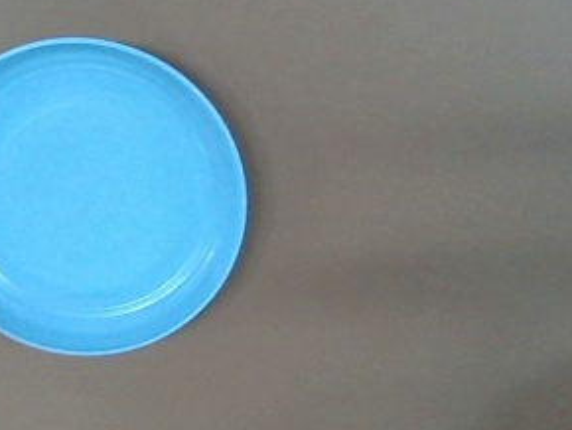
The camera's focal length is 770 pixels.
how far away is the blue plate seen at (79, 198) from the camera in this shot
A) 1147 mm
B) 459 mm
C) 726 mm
B
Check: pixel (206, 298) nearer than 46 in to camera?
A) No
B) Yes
B
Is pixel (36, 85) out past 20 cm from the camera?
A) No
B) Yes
B
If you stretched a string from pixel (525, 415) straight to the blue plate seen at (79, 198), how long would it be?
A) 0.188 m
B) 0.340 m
B
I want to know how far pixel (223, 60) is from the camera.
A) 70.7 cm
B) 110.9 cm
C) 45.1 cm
C
